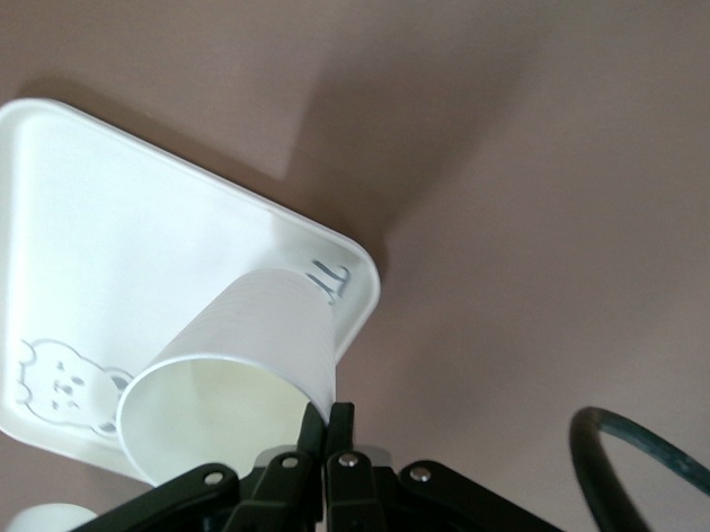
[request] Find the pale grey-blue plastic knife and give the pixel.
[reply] I don't see any pale grey-blue plastic knife in this image.
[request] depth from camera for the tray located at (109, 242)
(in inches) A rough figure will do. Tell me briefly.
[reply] I'd estimate 10 inches.
